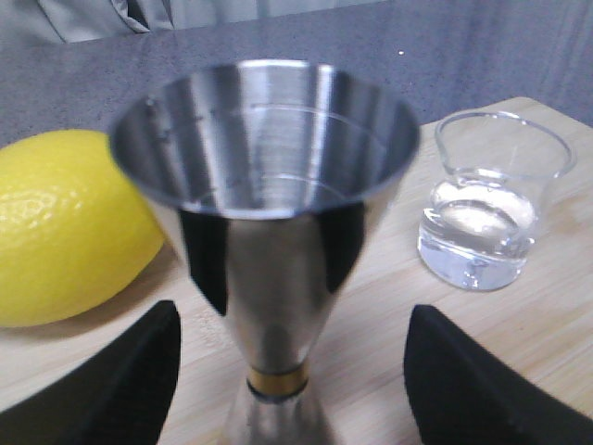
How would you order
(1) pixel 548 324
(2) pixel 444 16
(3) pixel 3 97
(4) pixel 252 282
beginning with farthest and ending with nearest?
(2) pixel 444 16, (3) pixel 3 97, (1) pixel 548 324, (4) pixel 252 282

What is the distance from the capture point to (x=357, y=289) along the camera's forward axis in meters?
0.196

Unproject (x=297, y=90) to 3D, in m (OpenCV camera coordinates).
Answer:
(0.000, -0.022, 0.088)

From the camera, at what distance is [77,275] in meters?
0.155

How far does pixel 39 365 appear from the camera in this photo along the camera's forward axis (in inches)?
6.55

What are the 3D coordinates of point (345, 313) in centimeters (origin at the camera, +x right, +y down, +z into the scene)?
(2.0, 4.5, 18.6)

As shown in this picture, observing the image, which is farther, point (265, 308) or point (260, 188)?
point (260, 188)

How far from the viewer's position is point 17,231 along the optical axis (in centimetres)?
14.4

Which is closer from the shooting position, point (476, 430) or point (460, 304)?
point (476, 430)

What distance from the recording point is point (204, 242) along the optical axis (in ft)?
0.197

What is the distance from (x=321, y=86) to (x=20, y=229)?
11.2cm

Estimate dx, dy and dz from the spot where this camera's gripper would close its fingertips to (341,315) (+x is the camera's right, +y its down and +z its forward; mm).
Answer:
(18, 12, 69)

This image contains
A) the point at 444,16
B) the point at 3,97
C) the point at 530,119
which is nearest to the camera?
the point at 530,119

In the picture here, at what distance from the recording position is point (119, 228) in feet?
0.527

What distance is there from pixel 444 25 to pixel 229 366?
49.1 centimetres

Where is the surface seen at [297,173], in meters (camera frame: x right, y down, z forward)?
(0.000, -0.006, 0.094)

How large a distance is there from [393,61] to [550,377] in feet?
1.131

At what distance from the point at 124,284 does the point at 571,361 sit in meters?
0.169

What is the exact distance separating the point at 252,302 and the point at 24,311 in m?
0.120

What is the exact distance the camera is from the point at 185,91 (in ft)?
0.274

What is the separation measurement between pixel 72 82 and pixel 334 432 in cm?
37.3

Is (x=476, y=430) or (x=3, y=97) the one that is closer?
(x=476, y=430)

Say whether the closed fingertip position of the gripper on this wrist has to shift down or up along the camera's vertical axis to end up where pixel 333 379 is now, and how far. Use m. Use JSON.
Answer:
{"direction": "down", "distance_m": 0.030}

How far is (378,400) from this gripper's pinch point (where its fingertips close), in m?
0.061

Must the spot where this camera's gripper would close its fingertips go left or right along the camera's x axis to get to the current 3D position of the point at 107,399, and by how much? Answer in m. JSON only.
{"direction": "left", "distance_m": 0.029}

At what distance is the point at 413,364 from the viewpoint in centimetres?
10.9

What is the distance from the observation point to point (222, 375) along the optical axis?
16.4 centimetres
